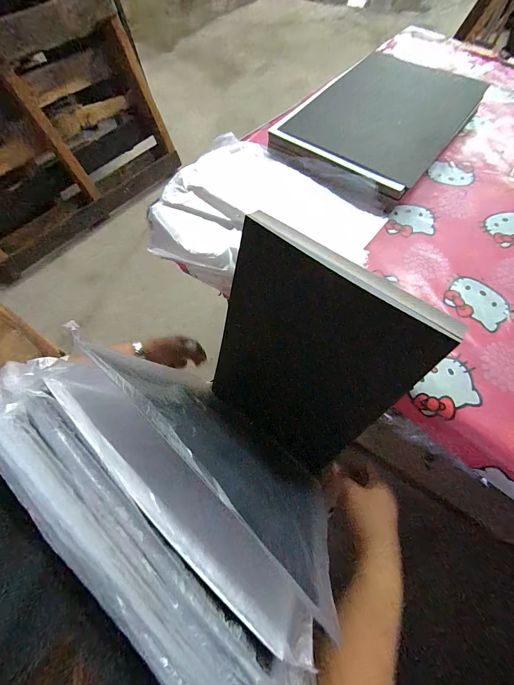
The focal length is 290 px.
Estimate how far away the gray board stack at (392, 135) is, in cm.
55.1
